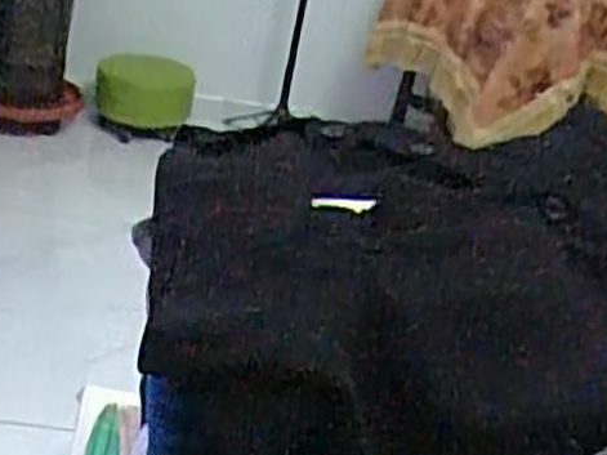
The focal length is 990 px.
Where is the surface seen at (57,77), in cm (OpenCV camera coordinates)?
(-57.7, -35.2, 229.9)

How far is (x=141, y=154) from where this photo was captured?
201.2 cm

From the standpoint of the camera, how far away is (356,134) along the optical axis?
566 mm

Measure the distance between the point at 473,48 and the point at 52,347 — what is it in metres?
0.991

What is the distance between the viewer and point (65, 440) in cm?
152.6

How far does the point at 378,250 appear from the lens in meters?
0.511

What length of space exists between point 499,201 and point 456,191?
0.023 metres

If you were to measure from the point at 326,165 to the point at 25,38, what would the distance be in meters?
1.836

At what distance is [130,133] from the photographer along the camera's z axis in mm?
2130

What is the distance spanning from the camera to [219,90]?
225.0 centimetres

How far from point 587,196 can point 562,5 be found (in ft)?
4.870

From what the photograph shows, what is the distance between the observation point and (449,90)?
220.4cm

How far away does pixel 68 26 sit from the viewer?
2059mm

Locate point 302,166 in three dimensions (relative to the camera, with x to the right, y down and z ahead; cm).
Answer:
(-0.2, -3.3, 56.1)

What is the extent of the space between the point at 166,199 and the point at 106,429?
240 mm

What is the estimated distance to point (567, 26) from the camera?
2014mm

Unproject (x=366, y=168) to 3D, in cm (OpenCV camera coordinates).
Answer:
(3.2, -3.1, 54.5)
